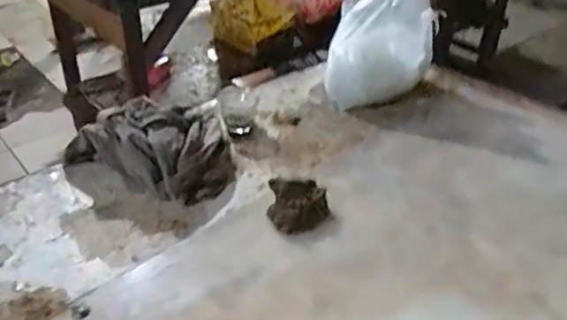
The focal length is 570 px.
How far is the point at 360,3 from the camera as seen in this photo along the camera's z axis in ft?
3.769

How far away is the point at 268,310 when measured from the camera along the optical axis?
72.7cm

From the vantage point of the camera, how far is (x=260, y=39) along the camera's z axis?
107.60 inches

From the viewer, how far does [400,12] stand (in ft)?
3.738

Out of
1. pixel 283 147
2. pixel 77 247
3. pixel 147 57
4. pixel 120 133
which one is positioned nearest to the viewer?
pixel 77 247

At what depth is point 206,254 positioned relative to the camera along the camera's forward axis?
820mm

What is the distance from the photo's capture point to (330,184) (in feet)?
3.094

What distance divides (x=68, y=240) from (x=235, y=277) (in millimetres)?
261

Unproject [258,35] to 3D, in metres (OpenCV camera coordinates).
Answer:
(-0.120, -0.592, 2.729)

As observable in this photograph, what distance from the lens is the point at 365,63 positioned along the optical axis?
118.5cm

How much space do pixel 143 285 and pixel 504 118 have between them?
75.7cm

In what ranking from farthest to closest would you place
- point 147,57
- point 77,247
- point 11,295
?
point 147,57 → point 77,247 → point 11,295

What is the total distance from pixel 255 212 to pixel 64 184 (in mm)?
317

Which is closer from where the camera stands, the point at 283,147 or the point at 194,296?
the point at 194,296

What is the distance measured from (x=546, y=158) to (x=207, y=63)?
2.019 metres

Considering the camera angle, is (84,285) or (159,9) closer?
(84,285)

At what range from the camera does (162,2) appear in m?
1.836

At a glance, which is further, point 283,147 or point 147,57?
point 147,57

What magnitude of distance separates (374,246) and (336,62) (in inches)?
19.06

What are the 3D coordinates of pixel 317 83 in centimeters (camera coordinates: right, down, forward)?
(7.5, -16.9, 126.4)

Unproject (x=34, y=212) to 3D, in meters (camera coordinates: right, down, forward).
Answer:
(-0.381, 0.080, 0.874)

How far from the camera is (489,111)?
1.142 meters

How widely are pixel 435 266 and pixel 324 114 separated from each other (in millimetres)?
464
